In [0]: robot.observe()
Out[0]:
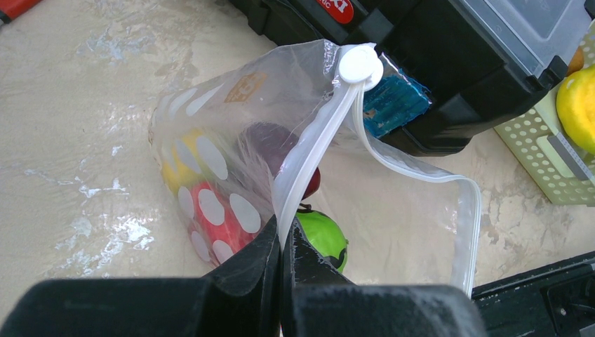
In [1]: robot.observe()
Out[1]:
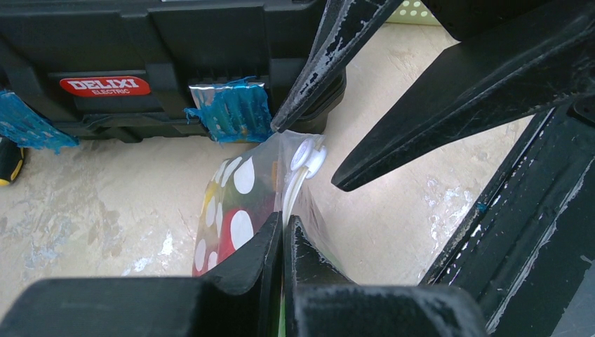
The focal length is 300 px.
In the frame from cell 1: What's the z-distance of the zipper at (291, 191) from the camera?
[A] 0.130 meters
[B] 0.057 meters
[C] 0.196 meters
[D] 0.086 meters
[A]
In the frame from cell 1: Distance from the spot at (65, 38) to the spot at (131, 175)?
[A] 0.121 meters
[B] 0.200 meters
[B]
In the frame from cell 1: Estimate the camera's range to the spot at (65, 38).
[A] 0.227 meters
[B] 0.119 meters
[A]
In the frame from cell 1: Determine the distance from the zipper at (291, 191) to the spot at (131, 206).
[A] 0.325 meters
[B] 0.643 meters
[A]
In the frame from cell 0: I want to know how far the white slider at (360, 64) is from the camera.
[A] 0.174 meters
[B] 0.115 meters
[B]
